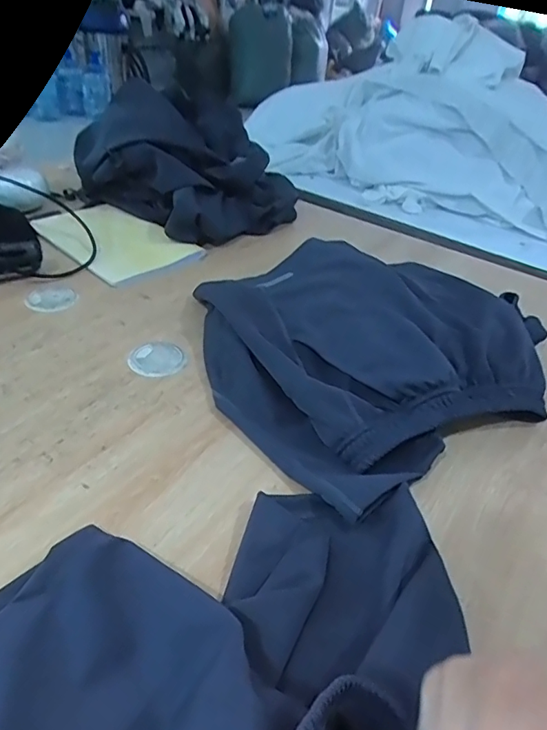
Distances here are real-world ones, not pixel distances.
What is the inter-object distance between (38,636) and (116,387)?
10.79 inches

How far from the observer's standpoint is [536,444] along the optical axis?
54.5cm

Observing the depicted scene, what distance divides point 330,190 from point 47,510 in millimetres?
974

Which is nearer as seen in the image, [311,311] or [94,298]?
[311,311]

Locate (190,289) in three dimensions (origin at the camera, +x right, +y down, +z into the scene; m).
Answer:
(-0.119, -0.109, 0.734)

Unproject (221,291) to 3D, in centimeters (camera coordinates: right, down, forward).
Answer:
(-6.8, -9.5, 66.9)

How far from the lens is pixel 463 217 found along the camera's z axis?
1.116 metres

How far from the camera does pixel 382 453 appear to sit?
48.0cm

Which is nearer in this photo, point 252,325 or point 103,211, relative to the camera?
point 252,325

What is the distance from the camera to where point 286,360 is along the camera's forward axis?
54.7 cm

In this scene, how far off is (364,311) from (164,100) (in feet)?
1.939

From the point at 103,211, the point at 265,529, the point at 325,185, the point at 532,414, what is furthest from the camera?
the point at 325,185

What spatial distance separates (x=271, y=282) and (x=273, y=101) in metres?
1.062

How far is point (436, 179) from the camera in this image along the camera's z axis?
1132 millimetres

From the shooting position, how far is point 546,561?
43.4cm

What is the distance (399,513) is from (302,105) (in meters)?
1.251

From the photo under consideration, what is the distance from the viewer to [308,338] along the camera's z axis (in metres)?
0.579

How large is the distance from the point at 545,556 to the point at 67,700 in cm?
38.2

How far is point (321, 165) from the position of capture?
125.8 centimetres

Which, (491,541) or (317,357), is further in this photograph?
(317,357)

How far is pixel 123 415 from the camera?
522mm

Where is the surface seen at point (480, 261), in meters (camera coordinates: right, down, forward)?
(0.377, -0.188, 0.936)

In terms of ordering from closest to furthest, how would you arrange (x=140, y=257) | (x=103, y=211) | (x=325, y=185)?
(x=140, y=257) → (x=103, y=211) → (x=325, y=185)
